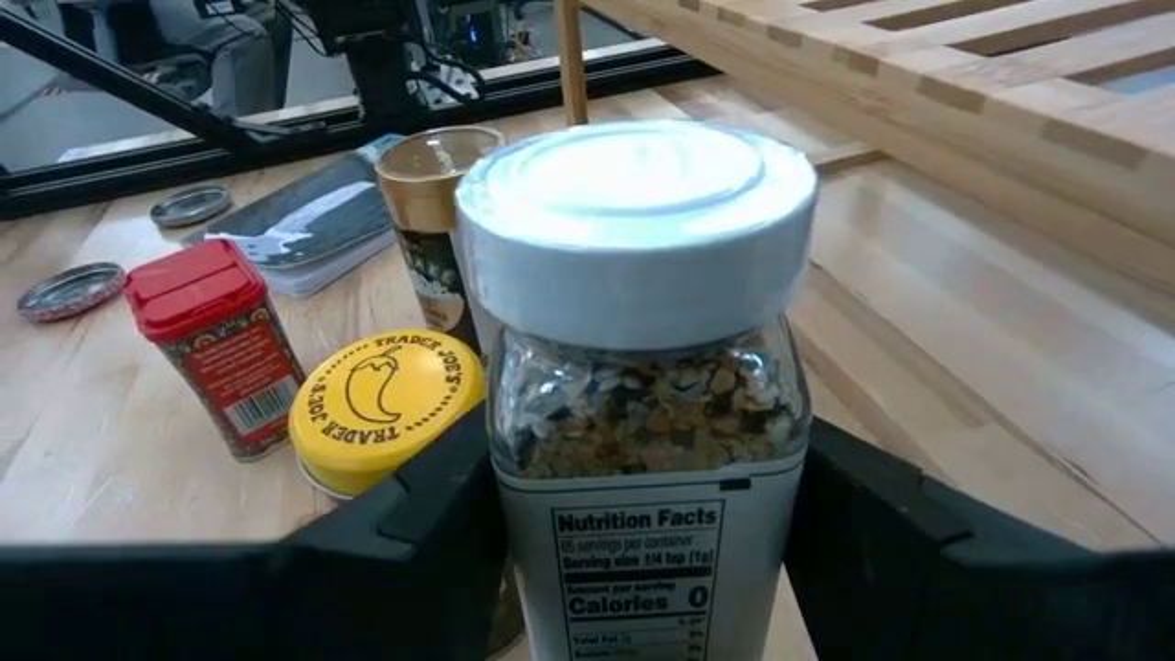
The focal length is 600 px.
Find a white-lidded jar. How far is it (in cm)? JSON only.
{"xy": [637, 219], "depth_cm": 6.5}
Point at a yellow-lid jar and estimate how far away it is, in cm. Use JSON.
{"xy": [393, 388], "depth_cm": 15.0}
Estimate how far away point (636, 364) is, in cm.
7.1
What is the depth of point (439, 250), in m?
0.256
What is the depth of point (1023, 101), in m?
0.099
